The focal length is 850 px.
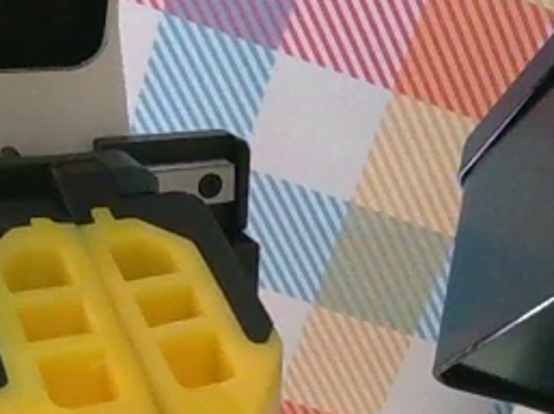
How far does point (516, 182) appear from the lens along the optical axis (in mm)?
242

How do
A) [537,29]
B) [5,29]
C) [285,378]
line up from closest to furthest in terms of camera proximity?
[5,29] → [537,29] → [285,378]

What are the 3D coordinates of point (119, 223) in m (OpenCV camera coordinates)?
(-0.028, 0.003, 0.151)

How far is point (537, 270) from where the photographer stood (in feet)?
0.672

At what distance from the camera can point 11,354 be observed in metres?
0.120

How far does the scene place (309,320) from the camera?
679mm

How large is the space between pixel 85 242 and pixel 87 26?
0.137 ft

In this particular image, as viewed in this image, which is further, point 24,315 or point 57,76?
point 57,76

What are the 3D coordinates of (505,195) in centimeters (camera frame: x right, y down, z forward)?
(6.5, -0.3, 24.6)

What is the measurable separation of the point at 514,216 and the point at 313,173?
16.54 inches

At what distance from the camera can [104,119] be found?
17.7cm

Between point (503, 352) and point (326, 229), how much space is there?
44.0 centimetres

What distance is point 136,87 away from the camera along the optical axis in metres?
0.638

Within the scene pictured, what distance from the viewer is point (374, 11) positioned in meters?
0.625

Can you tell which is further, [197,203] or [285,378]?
[285,378]

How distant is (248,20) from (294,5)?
0.111ft

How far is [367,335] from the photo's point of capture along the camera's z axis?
682 mm

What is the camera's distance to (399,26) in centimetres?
62.7

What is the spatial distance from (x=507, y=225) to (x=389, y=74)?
0.411 metres

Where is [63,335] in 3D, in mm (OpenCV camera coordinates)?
(-34, 20, 131)

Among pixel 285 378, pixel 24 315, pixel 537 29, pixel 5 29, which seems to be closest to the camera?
pixel 24 315

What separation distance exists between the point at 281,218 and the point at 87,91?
0.492m

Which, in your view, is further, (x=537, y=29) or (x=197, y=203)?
(x=537, y=29)
